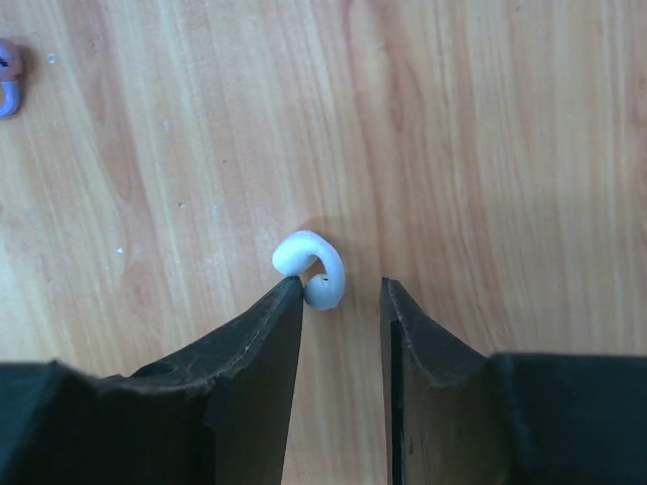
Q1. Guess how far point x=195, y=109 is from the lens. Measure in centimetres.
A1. Roughly 14.9 centimetres.

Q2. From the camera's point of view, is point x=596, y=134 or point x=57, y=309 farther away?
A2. Point x=57, y=309, I'd say.

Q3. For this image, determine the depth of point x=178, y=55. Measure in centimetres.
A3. The depth is 14.6 centimetres.

